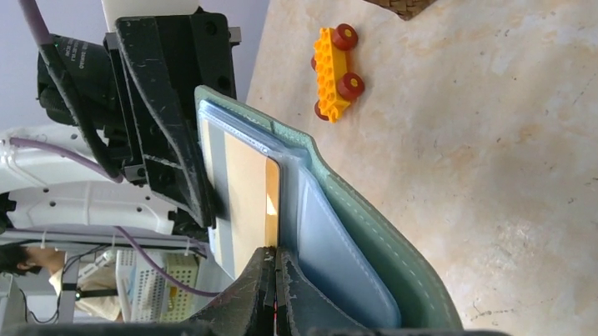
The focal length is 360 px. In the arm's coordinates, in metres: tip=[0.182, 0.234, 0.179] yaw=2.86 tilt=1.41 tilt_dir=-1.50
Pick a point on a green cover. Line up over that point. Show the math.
Green cover: at (402, 267)
Spot straight below the gripper: (523, 274)
Error right in the picture ≈ 0.062 m (measured parallel to the ground, though from here the point appears left of the landing spot)
Error up in the picture ≈ -0.013 m
Picture right, in the arm's axes = (cos(yaw), sin(yaw)) = (cos(2.86), sin(2.86)) = (-0.961, 0.278)
Picture up, in the arm's axes = (-sin(yaw), cos(yaw)) = (-0.278, -0.961)
Move = error right * picture right + error up * picture up = 0.062 * (-0.961, 0.278) + (-0.013) * (-0.278, -0.961) = (-0.056, 0.030) m
Goal = tip + move = (0.182, 0.234) + (-0.056, 0.030) = (0.126, 0.264) m
Length of the move = sqrt((-0.056)^2 + 0.030^2) = 0.064 m
Lined up already (within 0.02 m)? 0.064 >= 0.02, so no
